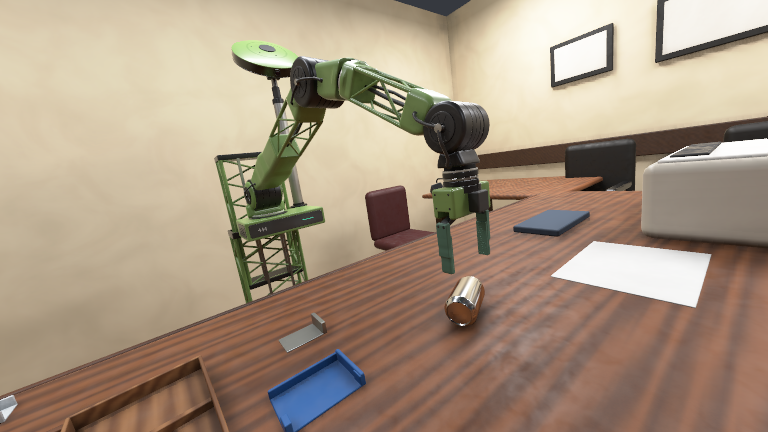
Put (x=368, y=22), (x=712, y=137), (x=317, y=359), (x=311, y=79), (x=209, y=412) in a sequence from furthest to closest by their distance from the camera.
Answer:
(x=368, y=22), (x=712, y=137), (x=311, y=79), (x=317, y=359), (x=209, y=412)

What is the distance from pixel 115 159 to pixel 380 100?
7.899 feet

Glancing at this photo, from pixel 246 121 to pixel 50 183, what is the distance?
125.8cm

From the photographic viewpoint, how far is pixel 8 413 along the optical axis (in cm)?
49.0

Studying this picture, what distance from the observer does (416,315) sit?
62.1cm

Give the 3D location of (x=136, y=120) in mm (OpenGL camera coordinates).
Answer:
(-1739, 671, -1921)

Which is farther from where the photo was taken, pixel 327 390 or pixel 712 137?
pixel 712 137

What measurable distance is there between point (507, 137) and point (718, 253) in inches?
118.92

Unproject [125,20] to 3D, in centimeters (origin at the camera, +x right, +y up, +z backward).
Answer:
(-175.7, 132.9, -185.8)

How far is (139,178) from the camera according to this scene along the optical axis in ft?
6.395

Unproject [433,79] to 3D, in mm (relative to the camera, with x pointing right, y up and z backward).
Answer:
(663, 1827, -3659)

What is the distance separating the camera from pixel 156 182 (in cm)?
200.7

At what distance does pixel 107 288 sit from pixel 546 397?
8.601 ft

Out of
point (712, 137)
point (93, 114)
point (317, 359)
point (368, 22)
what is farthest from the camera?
point (368, 22)

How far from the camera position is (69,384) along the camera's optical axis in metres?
0.552

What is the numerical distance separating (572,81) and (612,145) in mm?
1010

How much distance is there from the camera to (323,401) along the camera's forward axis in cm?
41.7

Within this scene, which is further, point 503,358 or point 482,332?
point 482,332

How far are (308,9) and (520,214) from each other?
269.7cm

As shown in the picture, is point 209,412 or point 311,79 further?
point 311,79

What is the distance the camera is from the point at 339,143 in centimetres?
288.0

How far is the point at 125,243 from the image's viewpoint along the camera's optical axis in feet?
6.317

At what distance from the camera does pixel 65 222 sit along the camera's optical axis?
1749 millimetres
